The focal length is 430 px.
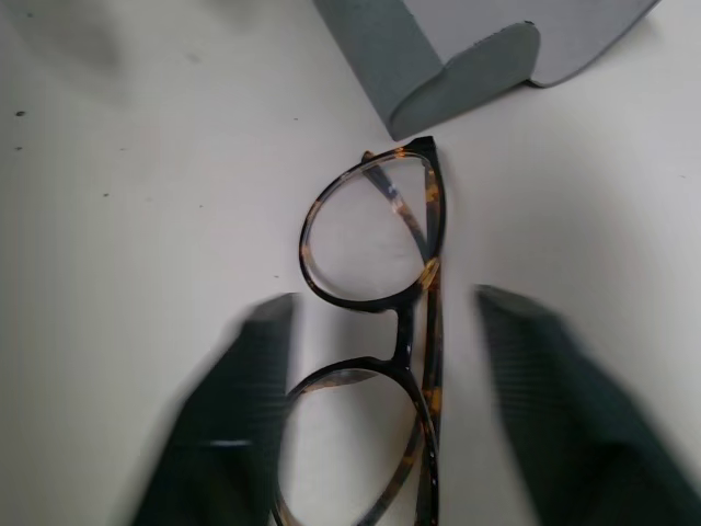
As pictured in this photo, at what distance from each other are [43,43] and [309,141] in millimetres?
106

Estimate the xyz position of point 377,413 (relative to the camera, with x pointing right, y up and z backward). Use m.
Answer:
(0.009, -0.043, -0.122)

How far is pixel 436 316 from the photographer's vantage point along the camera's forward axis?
13.3 centimetres

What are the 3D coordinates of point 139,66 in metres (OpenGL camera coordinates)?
(-0.075, 0.072, -0.158)

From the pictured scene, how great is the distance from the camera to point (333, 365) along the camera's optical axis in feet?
0.415

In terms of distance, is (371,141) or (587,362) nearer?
(587,362)

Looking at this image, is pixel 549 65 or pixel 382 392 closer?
pixel 382 392

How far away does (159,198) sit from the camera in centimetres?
14.2

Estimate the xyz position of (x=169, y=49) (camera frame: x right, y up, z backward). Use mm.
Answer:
(-66, 80, -161)

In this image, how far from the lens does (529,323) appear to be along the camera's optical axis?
7.9 centimetres

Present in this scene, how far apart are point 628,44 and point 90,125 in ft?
0.676

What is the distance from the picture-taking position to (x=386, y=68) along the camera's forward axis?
5.70 inches

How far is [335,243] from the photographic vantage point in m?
0.140

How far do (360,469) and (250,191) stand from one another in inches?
3.61

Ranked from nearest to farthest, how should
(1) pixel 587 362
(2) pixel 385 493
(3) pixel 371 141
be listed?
(1) pixel 587 362, (2) pixel 385 493, (3) pixel 371 141

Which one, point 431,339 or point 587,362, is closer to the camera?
point 587,362

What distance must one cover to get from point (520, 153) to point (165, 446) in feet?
0.465

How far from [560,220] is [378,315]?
7.0 centimetres

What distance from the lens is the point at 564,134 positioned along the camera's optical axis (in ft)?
0.514

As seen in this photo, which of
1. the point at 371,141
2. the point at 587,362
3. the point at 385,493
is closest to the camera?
the point at 587,362

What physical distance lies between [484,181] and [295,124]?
0.227ft

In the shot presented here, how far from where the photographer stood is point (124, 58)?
0.158 m

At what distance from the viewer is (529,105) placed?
16.0 centimetres
